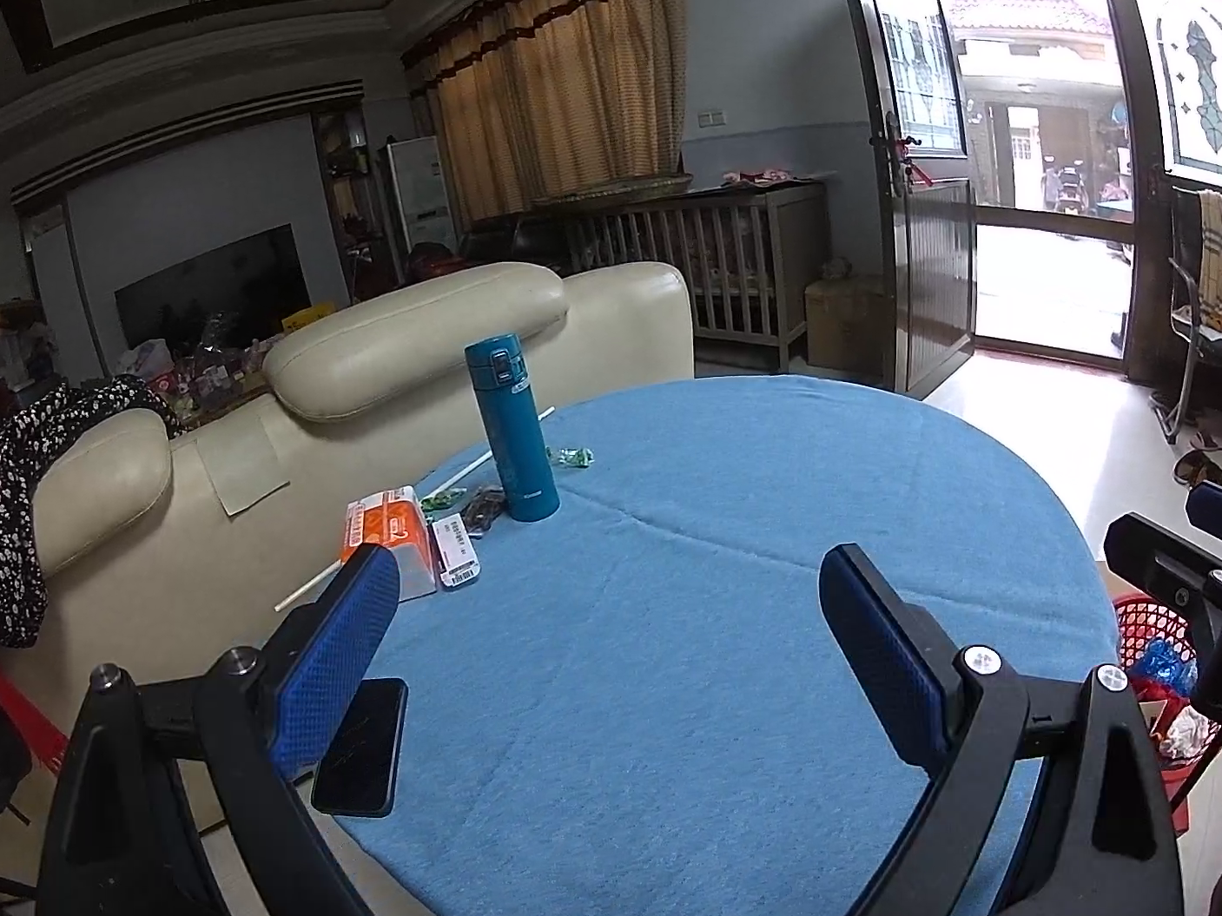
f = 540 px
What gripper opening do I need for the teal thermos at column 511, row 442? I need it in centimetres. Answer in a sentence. The physical width of the teal thermos at column 511, row 442 comes out to 6.1 cm.
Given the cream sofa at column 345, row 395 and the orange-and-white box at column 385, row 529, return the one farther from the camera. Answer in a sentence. In terms of distance to the camera, between the cream sofa at column 345, row 395 and the orange-and-white box at column 385, row 529 the larger belongs to the cream sofa.
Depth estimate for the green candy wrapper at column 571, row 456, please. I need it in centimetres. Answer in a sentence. The range from the camera to the green candy wrapper at column 571, row 456 is 74.1 cm.
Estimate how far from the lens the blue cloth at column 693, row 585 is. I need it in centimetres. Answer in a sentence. From where the picture was taken, the blue cloth at column 693, row 585 is about 48.5 cm away.
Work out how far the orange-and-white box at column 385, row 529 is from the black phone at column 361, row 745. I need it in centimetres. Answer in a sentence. The orange-and-white box at column 385, row 529 and the black phone at column 361, row 745 sit about 23.6 cm from each other.
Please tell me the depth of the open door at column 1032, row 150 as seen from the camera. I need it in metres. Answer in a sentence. The camera sees the open door at column 1032, row 150 at a depth of 1.774 m.
